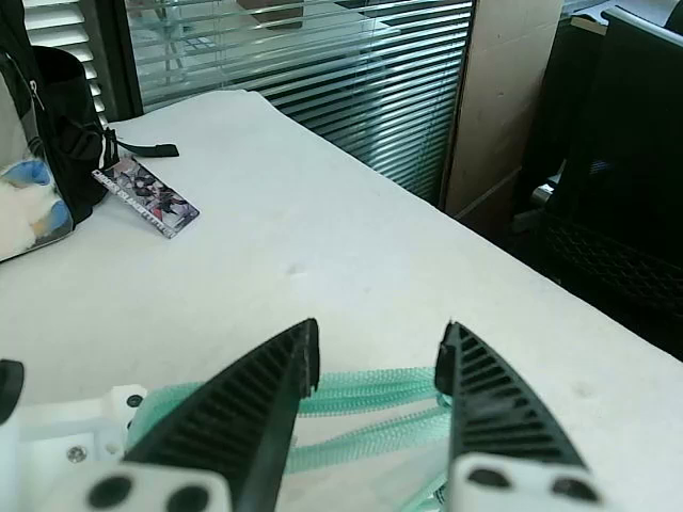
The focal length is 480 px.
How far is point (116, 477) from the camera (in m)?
0.07
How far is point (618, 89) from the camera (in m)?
0.57
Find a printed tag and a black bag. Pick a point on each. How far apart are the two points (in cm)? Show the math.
Printed tag: pixel (145, 193), depth: about 48.2 cm
Black bag: pixel (53, 117), depth: about 41.6 cm
Offset in the image plane: about 7.6 cm
Depth offset = 48.2 - 41.6 = 6.6 cm
Distance = sqrt(offset in the image plane^2 + depth offset^2) = sqrt(7.6^2 + 6.6^2) = 10.1 cm
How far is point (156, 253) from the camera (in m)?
0.46
